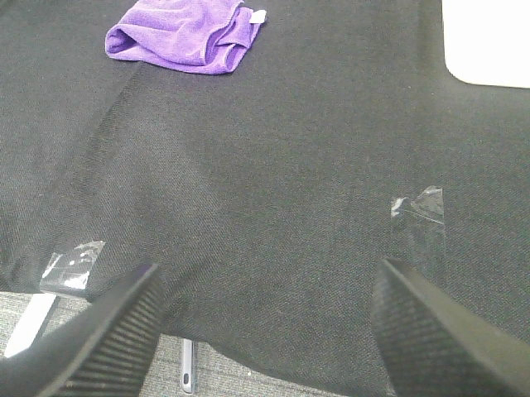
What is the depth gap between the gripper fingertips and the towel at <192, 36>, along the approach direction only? About 0.43 m.
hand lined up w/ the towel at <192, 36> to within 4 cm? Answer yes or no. No.
